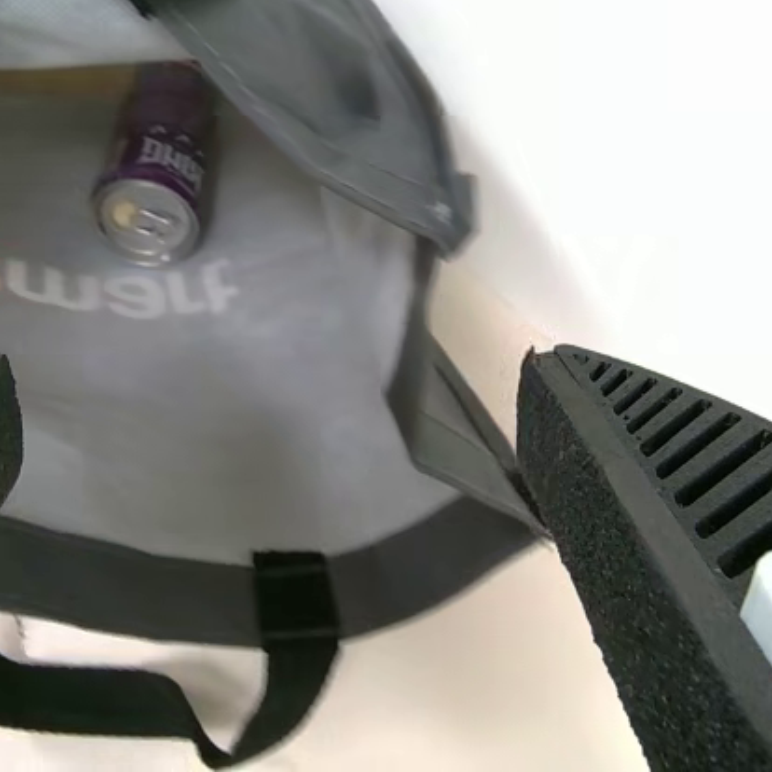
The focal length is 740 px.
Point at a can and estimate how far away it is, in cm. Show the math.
Pixel: (148, 189)
Edge pixels: (111, 157), (205, 169)
Apparent size = sqrt((205 - 111)^2 + (169 - 157)^2) = 95 px
Real size: about 5.1 cm
Distance from the camera = focal length * real size / apparent size = 740 * 5.1 / 95 = 39.7 cm
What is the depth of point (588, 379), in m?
0.103
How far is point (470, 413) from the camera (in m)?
0.254
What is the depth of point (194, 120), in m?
0.430
